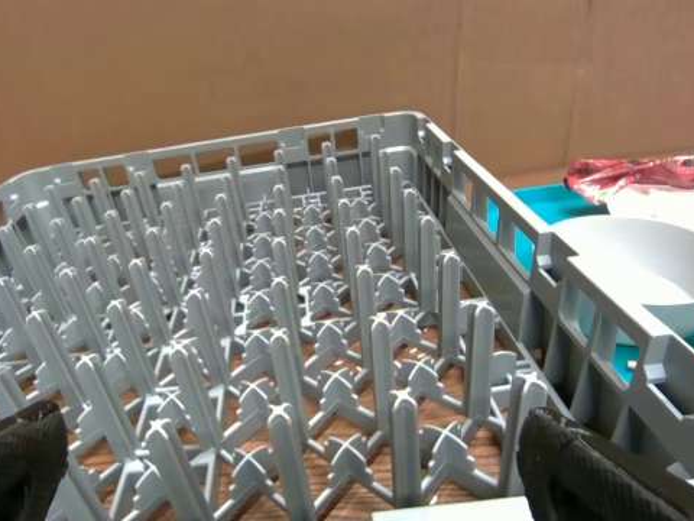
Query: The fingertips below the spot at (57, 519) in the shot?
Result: No.
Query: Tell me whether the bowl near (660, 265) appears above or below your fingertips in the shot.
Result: Above.
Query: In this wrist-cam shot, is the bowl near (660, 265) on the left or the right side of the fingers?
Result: Right.
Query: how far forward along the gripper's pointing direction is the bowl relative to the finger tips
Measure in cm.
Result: 24.9 cm.
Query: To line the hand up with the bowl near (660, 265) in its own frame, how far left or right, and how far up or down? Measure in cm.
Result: 28.1 cm right, 8.8 cm down.
